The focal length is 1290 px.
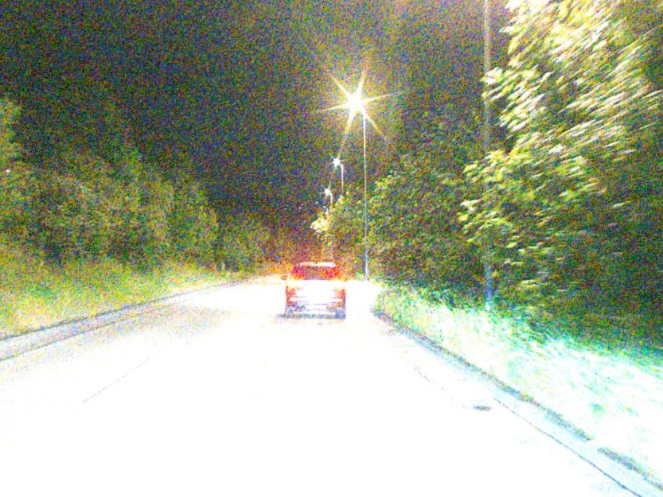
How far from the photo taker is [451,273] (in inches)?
1133

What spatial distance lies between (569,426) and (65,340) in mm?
15376

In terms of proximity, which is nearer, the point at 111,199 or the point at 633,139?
the point at 633,139

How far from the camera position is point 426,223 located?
31.3m

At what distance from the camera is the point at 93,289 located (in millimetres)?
34875

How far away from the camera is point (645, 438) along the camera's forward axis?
9.43 m

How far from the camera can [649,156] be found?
35.5ft

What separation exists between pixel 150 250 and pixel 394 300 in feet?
66.5

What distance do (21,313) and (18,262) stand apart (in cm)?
694

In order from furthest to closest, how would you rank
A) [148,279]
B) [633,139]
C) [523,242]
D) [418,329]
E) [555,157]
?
1. [148,279]
2. [418,329]
3. [523,242]
4. [555,157]
5. [633,139]

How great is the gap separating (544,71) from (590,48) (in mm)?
1273

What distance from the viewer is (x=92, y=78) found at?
46.1m

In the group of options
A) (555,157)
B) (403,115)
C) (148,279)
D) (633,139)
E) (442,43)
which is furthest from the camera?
(403,115)

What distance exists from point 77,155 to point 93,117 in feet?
12.4

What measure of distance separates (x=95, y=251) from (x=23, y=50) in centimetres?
821

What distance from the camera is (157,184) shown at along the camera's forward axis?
59.1 m

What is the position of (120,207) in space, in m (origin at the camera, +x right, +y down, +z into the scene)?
(-6.80, -1.25, 41.33)

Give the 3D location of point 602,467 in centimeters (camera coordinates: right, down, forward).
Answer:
(212, 163, 1004)

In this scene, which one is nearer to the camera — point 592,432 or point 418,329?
point 592,432

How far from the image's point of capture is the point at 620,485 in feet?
30.2

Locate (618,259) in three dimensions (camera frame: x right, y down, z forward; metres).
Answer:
(2.48, 0.09, 11.16)

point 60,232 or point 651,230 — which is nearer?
point 651,230

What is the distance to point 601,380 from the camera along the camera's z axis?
11.3m
